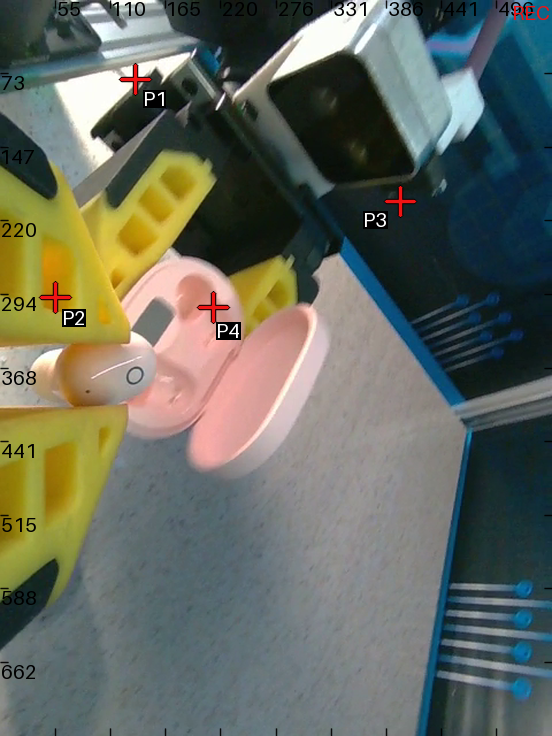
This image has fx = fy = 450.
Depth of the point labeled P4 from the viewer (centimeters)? Approximately 14.9 cm.
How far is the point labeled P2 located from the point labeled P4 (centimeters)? Approximately 8.0 cm.
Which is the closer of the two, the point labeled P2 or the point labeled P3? The point labeled P2.
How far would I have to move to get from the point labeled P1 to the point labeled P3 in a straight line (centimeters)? Approximately 38.3 cm.
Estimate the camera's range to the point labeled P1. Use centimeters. Approximately 49.0 cm.
